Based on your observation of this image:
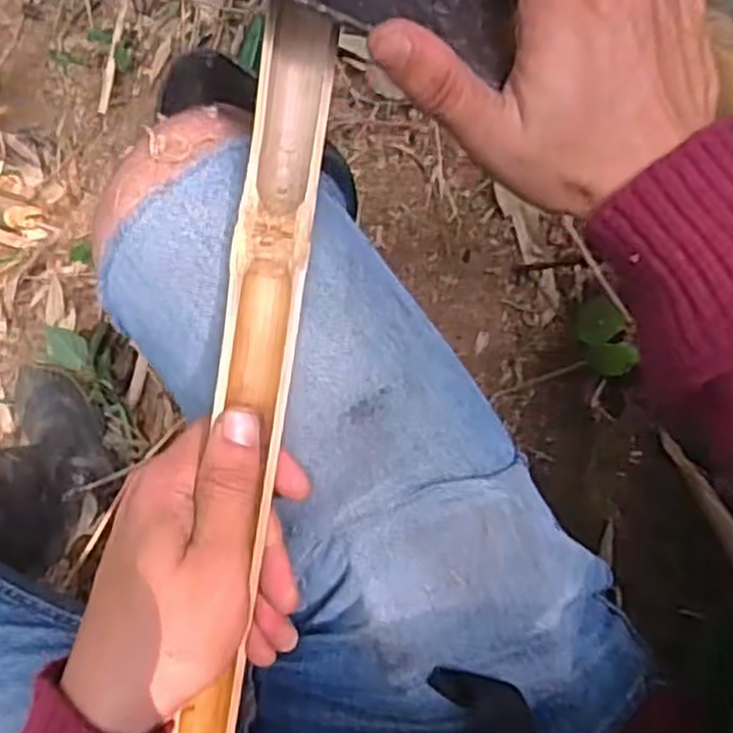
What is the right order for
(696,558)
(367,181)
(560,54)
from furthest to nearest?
(367,181) > (696,558) > (560,54)

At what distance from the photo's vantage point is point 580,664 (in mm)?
376

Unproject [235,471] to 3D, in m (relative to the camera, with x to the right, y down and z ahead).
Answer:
(-0.053, 0.041, 0.293)

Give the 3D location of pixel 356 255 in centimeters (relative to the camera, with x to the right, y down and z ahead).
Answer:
(-0.8, -4.8, 34.6)

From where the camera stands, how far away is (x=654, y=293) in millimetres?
323

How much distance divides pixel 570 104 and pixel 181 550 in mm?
221

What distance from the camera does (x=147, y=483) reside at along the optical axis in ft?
0.956

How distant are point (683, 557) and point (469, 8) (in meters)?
0.377

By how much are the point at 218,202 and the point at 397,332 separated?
0.096 m

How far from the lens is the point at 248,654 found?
312mm

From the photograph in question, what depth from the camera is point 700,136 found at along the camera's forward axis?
31.8 centimetres

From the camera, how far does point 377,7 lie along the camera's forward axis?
0.300 m

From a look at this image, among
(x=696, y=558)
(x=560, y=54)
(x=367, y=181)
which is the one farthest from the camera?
(x=367, y=181)

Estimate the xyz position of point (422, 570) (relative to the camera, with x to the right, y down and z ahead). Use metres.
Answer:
(0.021, 0.093, 0.351)

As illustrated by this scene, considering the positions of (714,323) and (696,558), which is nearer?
(714,323)

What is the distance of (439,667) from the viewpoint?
14.39 inches

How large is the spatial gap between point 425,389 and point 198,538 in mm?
124

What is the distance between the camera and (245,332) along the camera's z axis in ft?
1.047

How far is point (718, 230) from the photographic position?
1.009ft

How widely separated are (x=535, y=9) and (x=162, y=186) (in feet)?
0.522

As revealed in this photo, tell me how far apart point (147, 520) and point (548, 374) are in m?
0.496
